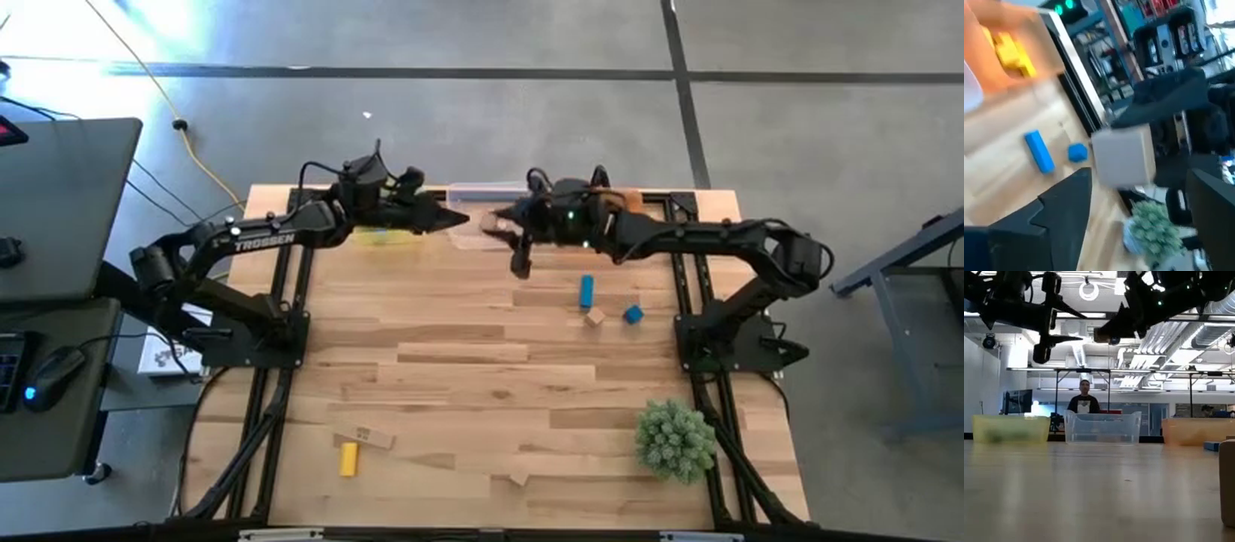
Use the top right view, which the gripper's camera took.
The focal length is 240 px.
EE vertical move in image to aim at the orange bin at column 992, row 56:
up
left/right shift for the orange bin at column 992, row 56:
left by 18.5cm
the orange bin at column 992, row 56 forward offset from the jaw tips along the gripper's axis:
24.6cm
